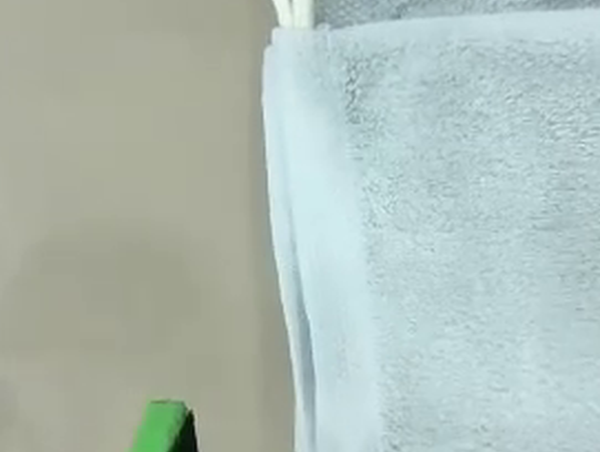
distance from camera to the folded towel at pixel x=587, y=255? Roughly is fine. 214 mm
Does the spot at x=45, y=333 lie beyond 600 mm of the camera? Nope
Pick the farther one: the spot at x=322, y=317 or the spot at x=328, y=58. The spot at x=322, y=317
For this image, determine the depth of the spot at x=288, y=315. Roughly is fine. 251 mm
